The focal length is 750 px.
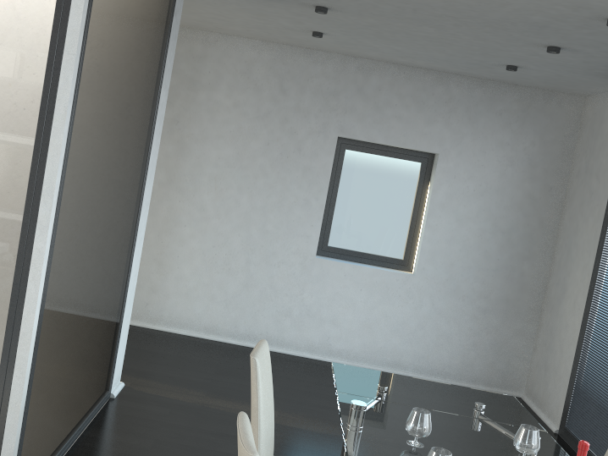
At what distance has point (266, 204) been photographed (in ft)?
21.9

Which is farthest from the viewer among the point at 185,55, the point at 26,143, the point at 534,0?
the point at 185,55

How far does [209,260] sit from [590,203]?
10.6 ft

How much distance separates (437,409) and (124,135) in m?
2.08

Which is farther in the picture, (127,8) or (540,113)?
(540,113)

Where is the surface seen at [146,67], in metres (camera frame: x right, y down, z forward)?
(-0.88, -0.90, 4.14)

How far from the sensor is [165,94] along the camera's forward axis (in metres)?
4.82

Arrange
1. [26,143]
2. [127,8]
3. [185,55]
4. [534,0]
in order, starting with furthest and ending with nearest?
[185,55] > [534,0] > [127,8] > [26,143]

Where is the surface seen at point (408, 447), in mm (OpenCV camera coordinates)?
(389, 818, 2845)

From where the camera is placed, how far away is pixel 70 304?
3.47 metres

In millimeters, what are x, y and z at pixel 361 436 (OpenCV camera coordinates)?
(214, 785, 2864)

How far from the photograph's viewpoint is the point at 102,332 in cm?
425

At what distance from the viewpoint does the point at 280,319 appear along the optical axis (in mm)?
6767

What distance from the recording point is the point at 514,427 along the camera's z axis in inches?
132

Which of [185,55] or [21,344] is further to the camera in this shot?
[185,55]

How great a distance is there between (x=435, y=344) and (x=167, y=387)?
264 cm

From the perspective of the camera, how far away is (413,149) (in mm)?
6676

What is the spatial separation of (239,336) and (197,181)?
4.74 feet

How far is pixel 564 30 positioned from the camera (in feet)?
14.1

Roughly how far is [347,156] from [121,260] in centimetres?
297

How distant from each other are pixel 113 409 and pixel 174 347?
167cm

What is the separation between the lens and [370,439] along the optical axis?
285cm

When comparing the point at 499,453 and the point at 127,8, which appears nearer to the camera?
the point at 499,453
